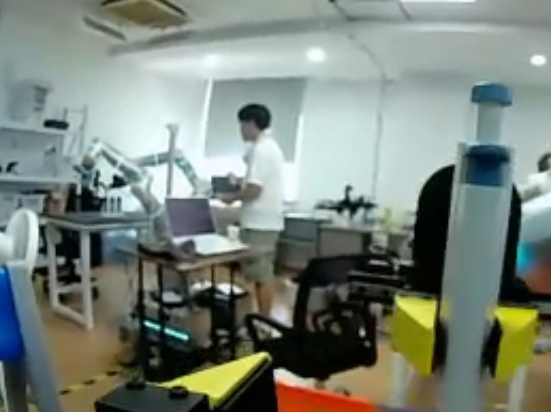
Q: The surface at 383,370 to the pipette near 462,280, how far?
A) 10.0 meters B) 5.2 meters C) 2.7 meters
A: C) 2.7 meters
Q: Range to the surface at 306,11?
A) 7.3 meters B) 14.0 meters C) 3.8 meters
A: C) 3.8 meters
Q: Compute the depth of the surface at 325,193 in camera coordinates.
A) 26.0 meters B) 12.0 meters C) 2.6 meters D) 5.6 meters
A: D) 5.6 meters
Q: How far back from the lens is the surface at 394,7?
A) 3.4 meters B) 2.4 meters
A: A) 3.4 meters
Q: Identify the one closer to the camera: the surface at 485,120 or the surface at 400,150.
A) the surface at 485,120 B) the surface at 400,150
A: A) the surface at 485,120
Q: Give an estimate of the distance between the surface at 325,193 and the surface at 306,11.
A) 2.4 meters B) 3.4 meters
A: A) 2.4 meters
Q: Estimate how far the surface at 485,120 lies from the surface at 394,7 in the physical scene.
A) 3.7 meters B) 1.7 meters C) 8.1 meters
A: A) 3.7 meters
